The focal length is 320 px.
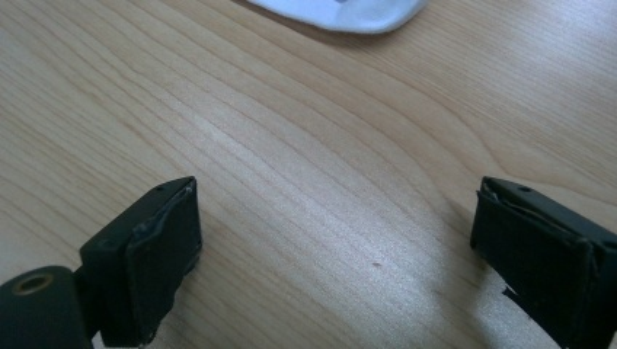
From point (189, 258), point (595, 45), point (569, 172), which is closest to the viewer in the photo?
point (189, 258)

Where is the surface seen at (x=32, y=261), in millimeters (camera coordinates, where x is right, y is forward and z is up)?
(-87, 100, -28)

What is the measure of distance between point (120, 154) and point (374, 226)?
9.4cm

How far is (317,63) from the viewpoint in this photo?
131mm

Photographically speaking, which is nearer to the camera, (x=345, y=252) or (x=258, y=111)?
(x=345, y=252)

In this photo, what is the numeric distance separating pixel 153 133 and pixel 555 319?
5.07 inches

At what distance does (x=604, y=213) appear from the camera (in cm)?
10.4

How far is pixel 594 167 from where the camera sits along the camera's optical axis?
111 mm

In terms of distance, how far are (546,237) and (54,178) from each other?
146mm

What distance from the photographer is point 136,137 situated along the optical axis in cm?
11.8

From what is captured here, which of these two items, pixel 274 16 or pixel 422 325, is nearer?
pixel 422 325

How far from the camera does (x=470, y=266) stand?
0.098 m

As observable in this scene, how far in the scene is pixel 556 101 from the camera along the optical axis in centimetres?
12.2

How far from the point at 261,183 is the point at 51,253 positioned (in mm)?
70

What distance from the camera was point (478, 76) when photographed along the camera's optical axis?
12.8 centimetres

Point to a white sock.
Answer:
(349,13)

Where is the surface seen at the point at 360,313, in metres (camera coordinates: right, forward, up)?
(0.015, 0.093, -0.041)

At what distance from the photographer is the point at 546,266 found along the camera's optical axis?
6.4cm
